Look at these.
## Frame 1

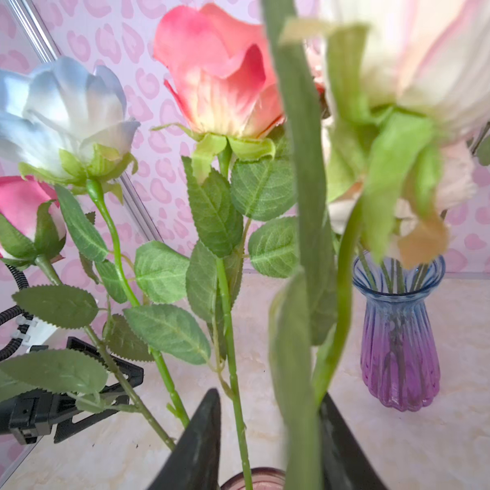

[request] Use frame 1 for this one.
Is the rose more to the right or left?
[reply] Left
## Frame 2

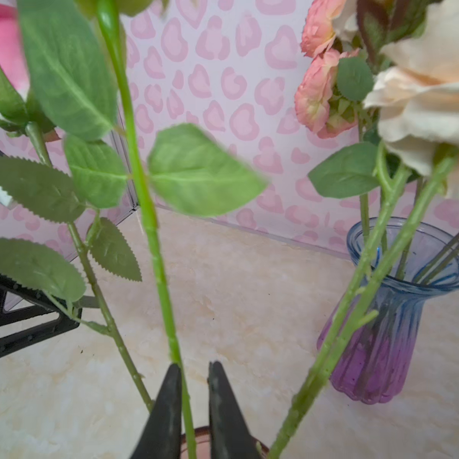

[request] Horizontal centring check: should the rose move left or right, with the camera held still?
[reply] Left
